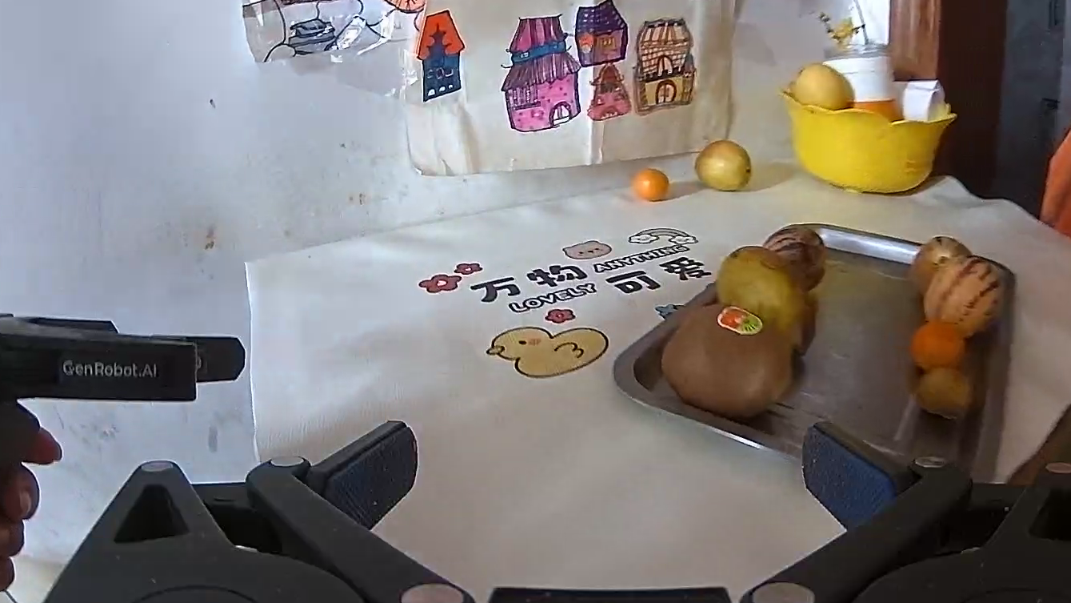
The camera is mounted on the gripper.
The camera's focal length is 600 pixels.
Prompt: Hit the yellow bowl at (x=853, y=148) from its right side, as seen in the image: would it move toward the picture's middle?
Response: Yes

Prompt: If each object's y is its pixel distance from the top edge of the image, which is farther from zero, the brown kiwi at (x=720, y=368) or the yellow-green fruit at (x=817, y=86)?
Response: The brown kiwi

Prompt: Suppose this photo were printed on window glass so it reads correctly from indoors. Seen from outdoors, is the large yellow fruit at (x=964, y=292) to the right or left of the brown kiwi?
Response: Left

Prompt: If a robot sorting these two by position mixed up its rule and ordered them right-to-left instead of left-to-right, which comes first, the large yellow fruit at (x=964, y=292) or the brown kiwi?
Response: The large yellow fruit

